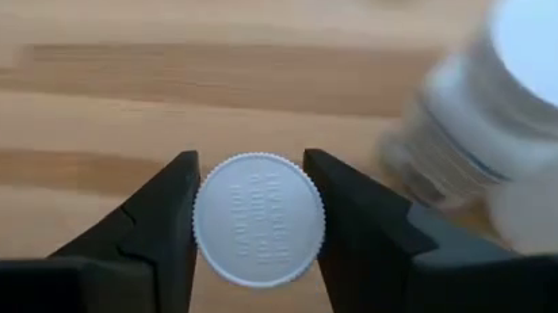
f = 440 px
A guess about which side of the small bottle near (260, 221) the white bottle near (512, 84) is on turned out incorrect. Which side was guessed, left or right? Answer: left
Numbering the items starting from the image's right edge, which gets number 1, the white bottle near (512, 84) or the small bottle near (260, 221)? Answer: the white bottle
